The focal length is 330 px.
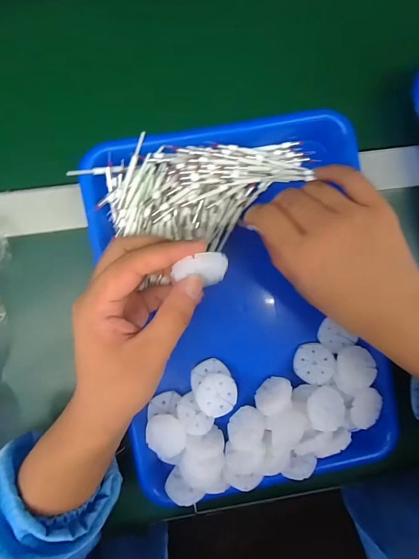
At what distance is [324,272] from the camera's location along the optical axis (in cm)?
24.8

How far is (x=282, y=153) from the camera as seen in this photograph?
316 mm

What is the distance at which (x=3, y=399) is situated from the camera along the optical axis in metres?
0.32

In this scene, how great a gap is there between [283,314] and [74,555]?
0.26m

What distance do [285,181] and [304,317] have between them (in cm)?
13.5

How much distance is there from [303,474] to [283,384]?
0.271 ft

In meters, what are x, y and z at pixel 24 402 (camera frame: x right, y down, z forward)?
(-0.183, 0.122, 0.330)

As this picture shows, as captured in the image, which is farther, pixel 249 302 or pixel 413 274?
pixel 249 302

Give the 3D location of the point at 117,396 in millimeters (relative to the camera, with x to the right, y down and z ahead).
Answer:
(-60, 75, 215)

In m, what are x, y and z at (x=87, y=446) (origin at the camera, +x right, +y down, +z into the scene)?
(-0.083, 0.113, 0.225)

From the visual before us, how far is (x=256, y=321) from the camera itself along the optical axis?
13.49 inches

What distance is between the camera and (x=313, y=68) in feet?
2.44

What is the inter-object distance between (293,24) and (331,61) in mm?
110

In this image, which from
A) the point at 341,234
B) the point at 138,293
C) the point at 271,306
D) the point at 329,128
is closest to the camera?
the point at 341,234

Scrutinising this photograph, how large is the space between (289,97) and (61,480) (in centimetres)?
85.1

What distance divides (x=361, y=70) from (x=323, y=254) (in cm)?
67.7

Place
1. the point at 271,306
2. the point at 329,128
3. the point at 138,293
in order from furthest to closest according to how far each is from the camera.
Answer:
1. the point at 271,306
2. the point at 329,128
3. the point at 138,293

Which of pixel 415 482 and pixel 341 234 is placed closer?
pixel 341 234

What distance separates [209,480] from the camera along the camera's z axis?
0.29 m

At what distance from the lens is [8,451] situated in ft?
0.85

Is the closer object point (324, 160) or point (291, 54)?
point (324, 160)

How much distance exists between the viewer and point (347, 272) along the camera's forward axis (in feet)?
0.80

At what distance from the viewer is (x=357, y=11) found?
25.70 inches
